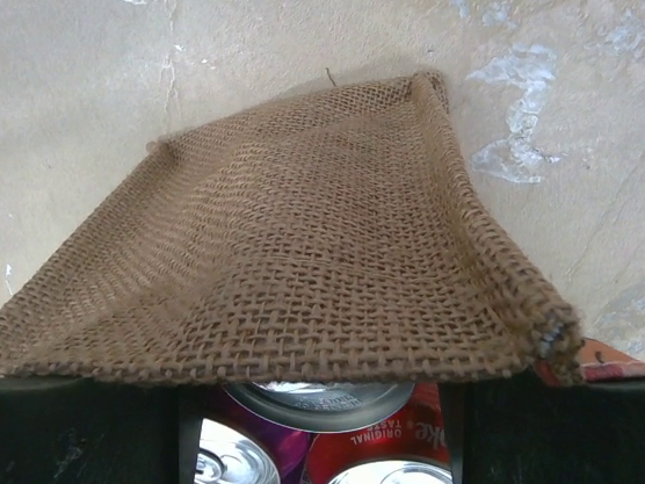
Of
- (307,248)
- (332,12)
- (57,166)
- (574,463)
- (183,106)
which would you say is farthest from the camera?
(57,166)

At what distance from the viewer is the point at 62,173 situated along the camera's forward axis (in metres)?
0.234

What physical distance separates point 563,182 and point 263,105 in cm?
13.7

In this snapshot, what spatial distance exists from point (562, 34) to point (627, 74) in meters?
0.031

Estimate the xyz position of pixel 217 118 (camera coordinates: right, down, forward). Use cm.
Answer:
(-4.8, -5.6, 20.6)

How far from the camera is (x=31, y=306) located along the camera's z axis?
0.383 ft

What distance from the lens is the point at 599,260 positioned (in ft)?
0.712

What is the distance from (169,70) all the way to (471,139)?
0.443 ft

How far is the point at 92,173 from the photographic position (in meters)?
0.231

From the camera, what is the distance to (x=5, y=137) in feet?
0.746

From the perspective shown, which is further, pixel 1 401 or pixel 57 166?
pixel 57 166

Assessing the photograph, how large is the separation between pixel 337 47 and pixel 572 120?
0.102 m

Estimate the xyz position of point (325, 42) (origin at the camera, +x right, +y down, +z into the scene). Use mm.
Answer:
(1, -81, 184)

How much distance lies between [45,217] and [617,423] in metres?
0.280

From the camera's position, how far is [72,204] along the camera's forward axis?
0.243m

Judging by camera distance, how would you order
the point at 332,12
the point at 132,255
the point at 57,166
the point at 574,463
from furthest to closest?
the point at 57,166, the point at 332,12, the point at 132,255, the point at 574,463

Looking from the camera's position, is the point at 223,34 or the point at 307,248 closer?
the point at 307,248

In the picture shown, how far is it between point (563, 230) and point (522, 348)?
0.163 metres

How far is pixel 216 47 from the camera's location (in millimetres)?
191

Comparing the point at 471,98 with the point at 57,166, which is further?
the point at 57,166

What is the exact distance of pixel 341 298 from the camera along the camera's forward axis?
0.086 m

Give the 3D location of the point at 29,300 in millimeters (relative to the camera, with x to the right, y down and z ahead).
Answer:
(-76, 15, 118)

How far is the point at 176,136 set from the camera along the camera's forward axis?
21.0 cm
